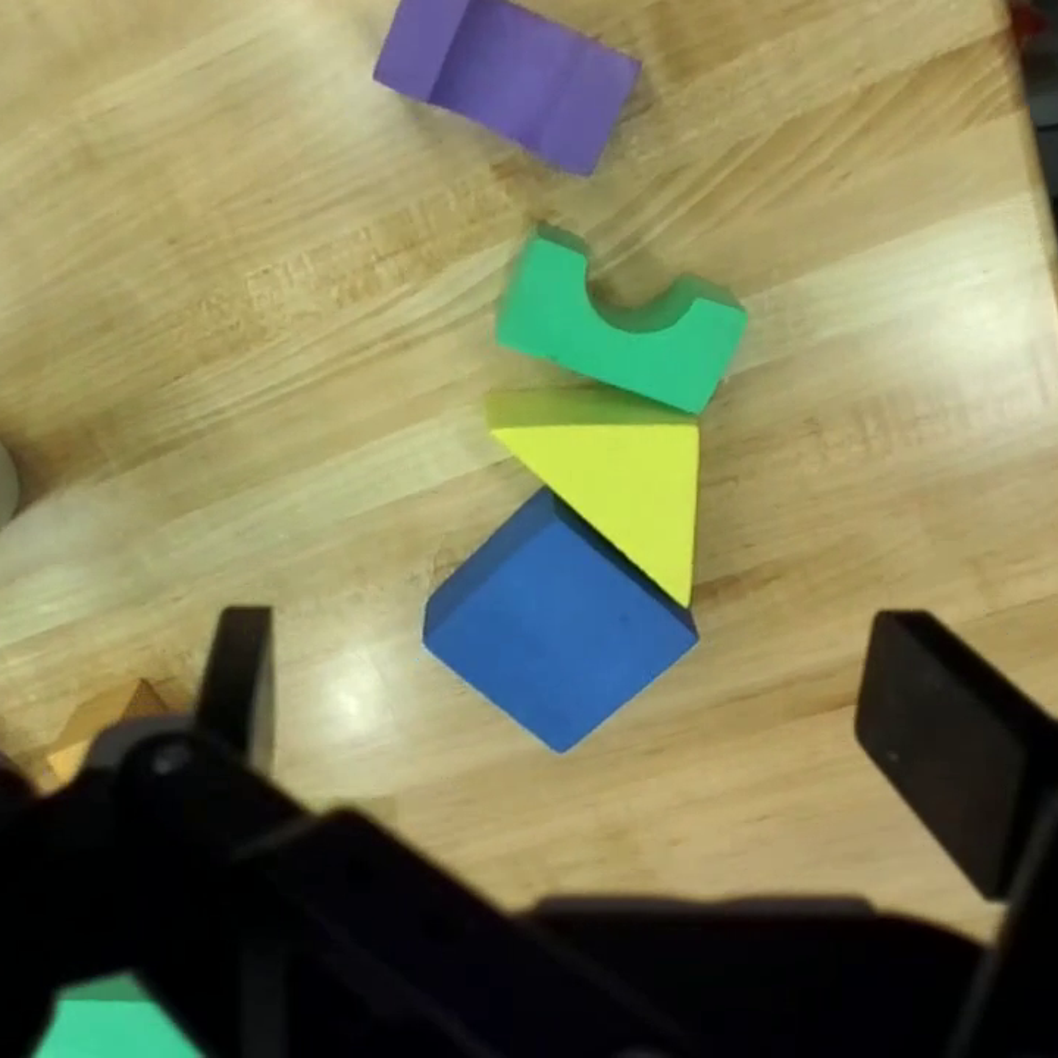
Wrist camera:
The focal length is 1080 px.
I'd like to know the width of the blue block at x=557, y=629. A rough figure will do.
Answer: Approx. 8 centimetres
